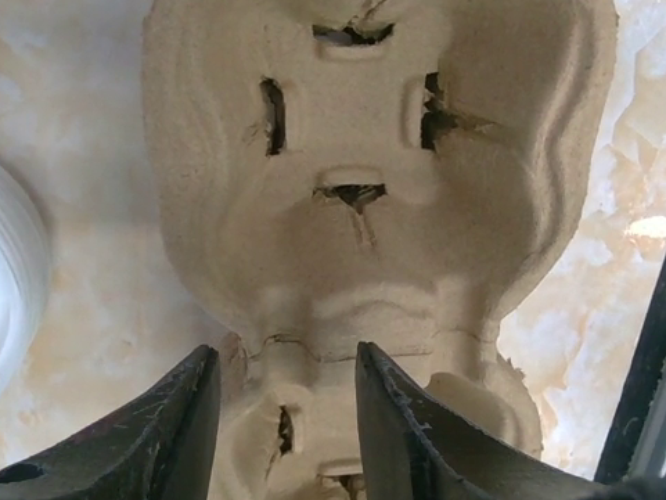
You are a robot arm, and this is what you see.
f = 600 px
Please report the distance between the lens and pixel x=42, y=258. Approx. 192 millimeters
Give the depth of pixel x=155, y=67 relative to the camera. Approx. 129 millimeters
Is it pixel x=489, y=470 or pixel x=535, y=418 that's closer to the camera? Pixel x=489, y=470
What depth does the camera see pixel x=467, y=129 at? Approx. 171 millimeters
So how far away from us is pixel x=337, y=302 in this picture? Approx. 157 millimeters
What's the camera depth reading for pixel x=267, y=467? Approx. 185 millimeters
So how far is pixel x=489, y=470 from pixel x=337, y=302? Approx. 85 millimeters
